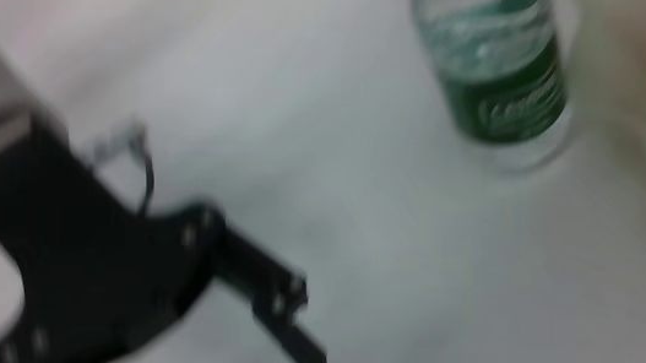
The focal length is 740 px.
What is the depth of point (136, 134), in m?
0.509
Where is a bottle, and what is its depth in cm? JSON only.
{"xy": [493, 47], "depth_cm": 31.3}
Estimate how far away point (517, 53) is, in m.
0.319
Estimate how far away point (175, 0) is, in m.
0.574
